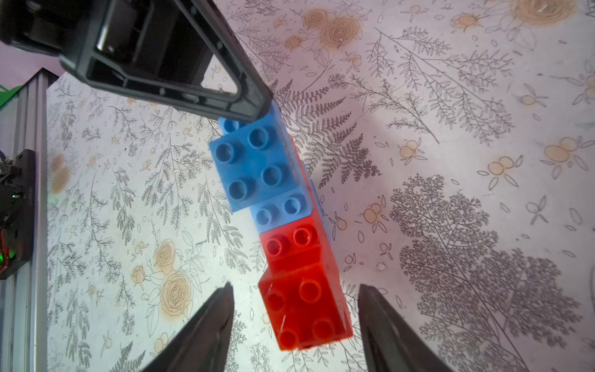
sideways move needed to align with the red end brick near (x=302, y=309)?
Left 0.001 m.
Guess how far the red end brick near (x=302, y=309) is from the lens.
0.089 m.
